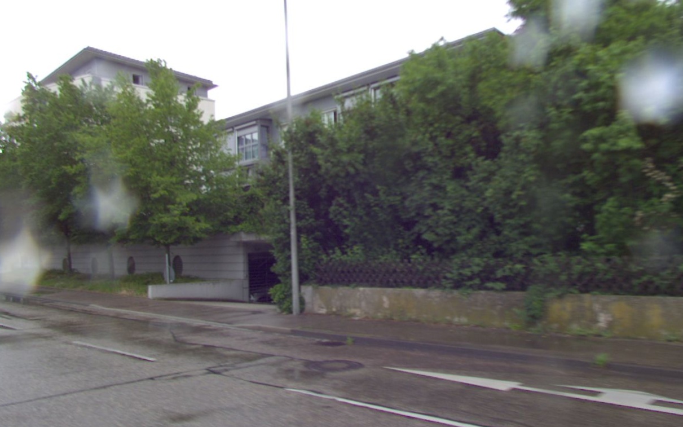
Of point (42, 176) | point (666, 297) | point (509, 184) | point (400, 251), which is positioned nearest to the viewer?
point (666, 297)

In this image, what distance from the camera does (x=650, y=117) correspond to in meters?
8.48

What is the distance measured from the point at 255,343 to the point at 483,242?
4766 millimetres

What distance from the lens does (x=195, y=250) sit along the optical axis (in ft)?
80.4

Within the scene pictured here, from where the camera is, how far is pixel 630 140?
798cm

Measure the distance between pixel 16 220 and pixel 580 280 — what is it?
1216 inches

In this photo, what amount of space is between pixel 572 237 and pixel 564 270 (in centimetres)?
101

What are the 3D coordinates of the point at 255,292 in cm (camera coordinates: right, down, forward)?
(-359, 319, 2321)

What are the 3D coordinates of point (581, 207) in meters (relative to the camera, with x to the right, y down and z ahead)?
(4.21, -0.10, 9.94)

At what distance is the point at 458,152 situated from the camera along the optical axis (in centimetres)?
1189

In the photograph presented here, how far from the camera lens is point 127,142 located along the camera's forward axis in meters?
22.0

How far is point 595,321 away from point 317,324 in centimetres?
540

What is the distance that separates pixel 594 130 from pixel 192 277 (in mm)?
18910

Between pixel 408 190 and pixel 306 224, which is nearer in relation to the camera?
pixel 408 190

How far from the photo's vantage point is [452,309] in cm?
1086

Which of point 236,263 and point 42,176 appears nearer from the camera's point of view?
point 236,263

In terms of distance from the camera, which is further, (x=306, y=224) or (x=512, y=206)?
(x=306, y=224)

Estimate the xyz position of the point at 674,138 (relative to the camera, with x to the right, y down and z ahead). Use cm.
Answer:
(527, -115, 902)

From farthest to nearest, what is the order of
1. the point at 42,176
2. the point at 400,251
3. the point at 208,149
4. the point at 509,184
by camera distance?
the point at 42,176, the point at 208,149, the point at 400,251, the point at 509,184

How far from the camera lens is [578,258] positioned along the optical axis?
393 inches

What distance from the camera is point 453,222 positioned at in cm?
1112

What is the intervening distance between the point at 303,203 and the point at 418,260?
3261mm

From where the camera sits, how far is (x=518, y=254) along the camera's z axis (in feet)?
33.5
